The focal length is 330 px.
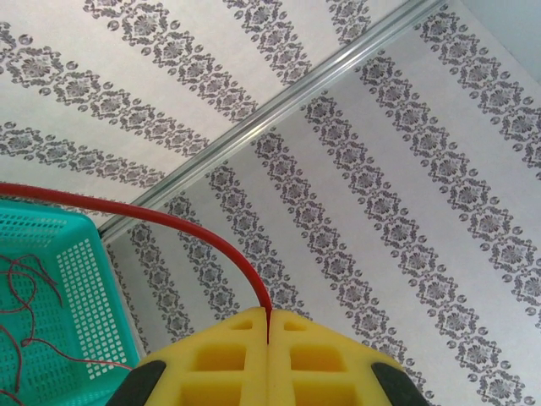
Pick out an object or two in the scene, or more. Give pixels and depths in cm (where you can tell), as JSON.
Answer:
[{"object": "teal basket", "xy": [85, 280], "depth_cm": 64.3}, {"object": "red cable", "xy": [170, 222]}]

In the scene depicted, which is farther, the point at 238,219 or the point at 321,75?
the point at 238,219

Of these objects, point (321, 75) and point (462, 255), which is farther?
point (321, 75)

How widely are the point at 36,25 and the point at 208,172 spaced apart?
1.485ft

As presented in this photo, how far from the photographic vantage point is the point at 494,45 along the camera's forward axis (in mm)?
590

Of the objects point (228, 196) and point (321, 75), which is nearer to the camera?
point (321, 75)

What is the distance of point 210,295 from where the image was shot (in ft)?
2.489

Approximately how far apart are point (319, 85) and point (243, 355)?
0.695 m

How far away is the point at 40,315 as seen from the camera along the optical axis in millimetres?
588

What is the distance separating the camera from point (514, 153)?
565mm

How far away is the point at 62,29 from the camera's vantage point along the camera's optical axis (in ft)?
1.273

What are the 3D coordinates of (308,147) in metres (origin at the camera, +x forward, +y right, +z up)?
(0.703, 0.093, 0.123)

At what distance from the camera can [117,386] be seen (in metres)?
0.553

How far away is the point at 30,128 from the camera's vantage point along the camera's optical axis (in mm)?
490

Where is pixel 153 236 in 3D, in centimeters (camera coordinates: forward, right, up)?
(83.3, -27.9, -7.7)

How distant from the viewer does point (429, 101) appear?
0.623 meters

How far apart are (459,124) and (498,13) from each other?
0.194 metres

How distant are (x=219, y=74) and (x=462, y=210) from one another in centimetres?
49.2
